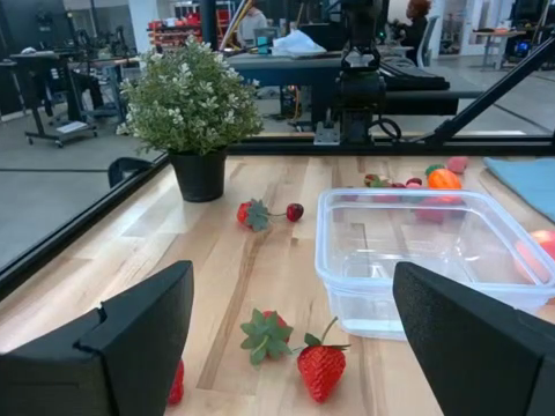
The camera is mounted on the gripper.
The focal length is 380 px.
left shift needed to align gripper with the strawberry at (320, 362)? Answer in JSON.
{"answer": false}

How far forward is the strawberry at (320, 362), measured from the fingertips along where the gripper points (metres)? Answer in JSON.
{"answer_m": 0.108}

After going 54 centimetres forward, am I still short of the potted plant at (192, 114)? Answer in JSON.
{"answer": false}

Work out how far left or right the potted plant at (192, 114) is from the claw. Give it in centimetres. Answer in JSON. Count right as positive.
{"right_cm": -9.7}

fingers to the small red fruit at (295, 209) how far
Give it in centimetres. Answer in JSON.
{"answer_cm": 37.0}

